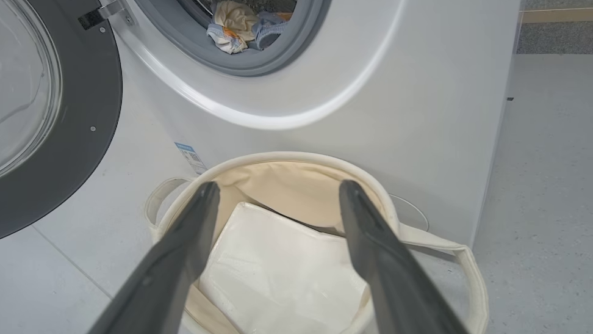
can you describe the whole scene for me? a white front-loading washer stands with its round door swung open, and some crumpled fabric is visible in the drum. a cream-coloured basket with handles sits on the pale floor in front of it. two dark gripper fingers reach in from the bottom of the view.
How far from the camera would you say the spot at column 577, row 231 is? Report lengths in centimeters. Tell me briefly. Approximately 47.4 centimeters.
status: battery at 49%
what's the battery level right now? the battery is at 49%.
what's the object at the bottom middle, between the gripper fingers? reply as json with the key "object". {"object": "basket"}
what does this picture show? an open front-loading washing machine with some fabric inside and a cream basket on the floor in front of it, seen from above a gripper.
